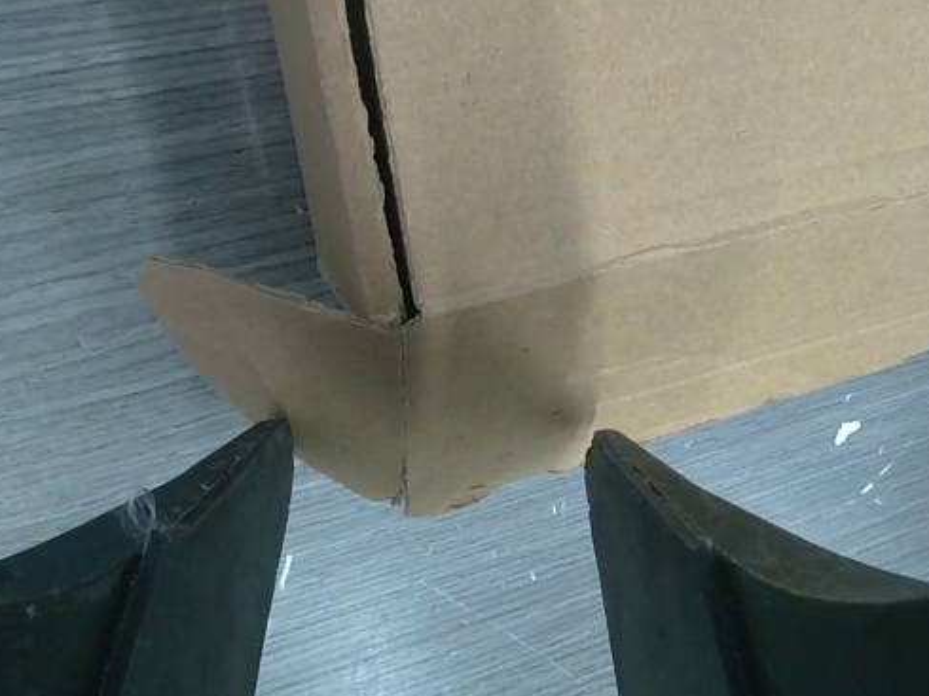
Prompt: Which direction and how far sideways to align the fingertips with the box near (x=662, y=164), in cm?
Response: Estimate: 3.8 centimetres to the right.

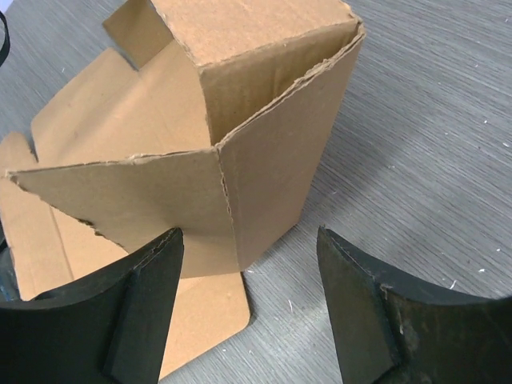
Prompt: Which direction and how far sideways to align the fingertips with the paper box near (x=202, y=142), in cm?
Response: Estimate: 4.7 centimetres to the left.

